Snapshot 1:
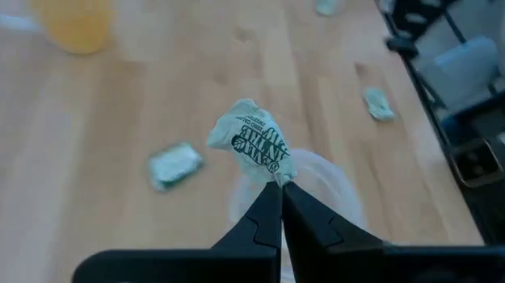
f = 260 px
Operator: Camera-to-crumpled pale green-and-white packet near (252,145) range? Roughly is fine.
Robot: Maybe 117 mm.
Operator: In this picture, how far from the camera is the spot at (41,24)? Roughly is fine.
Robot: About 259 mm from the camera.
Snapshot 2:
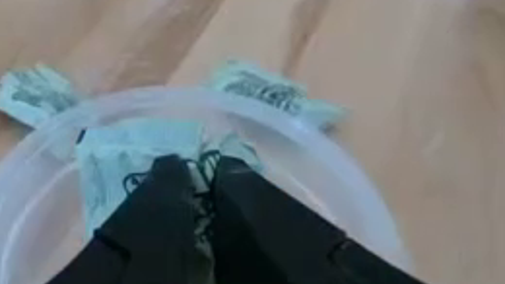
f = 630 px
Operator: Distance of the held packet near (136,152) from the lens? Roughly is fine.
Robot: 114 mm.
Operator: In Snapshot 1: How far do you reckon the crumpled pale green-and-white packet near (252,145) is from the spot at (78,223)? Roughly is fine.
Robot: They're about 182 mm apart.
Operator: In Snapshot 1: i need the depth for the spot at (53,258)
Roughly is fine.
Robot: About 197 mm from the camera.
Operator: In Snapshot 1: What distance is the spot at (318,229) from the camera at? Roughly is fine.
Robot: It's about 66 mm away.
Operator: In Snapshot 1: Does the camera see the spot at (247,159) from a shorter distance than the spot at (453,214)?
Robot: Yep
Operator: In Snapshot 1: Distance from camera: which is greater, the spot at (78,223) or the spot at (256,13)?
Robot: I'd go with the spot at (256,13).
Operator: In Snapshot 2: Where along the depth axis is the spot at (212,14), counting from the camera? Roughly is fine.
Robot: Roughly 303 mm from the viewpoint.
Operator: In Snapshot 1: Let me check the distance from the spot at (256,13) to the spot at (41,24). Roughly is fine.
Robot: Roughly 256 mm in a straight line.
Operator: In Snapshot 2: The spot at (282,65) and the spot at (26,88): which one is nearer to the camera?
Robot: It looks like the spot at (26,88) is nearer.
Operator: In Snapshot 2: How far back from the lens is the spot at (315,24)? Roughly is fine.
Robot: The camera is 306 mm from the spot at (315,24).
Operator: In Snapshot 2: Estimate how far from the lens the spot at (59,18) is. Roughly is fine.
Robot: 286 mm or so.
